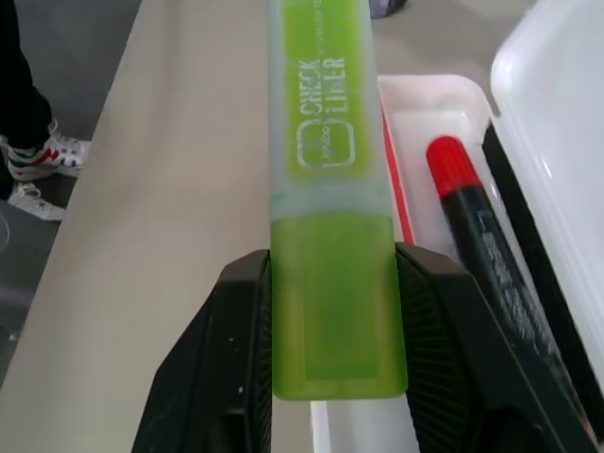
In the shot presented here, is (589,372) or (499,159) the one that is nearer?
(589,372)

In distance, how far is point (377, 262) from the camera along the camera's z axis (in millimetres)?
91

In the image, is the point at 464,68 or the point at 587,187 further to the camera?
the point at 464,68

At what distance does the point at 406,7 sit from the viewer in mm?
295

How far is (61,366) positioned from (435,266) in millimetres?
139

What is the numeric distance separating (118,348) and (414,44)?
0.225 m

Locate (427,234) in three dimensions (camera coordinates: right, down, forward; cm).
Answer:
(5.1, 0.3, 19.1)

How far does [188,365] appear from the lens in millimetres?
64

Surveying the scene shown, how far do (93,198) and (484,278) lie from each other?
163 mm

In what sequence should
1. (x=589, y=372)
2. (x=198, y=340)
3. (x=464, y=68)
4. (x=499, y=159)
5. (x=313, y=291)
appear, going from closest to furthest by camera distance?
(x=198, y=340) → (x=313, y=291) → (x=589, y=372) → (x=499, y=159) → (x=464, y=68)

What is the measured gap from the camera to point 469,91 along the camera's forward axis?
221mm

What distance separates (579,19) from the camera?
0.188 metres

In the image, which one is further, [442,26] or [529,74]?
[442,26]

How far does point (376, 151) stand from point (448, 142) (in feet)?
0.384

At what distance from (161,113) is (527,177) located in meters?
0.173

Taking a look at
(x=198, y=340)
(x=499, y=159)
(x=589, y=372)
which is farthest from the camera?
(x=499, y=159)

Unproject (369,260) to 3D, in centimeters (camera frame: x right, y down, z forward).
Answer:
(1.3, 0.7, 9.1)

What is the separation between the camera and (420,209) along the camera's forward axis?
197 millimetres

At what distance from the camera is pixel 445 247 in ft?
0.612

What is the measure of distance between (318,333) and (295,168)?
0.111 ft

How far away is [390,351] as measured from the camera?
85mm

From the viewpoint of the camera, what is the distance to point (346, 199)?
3.72 inches

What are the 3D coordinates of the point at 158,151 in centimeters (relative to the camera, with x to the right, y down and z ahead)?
(-6.8, -3.5, 22.1)
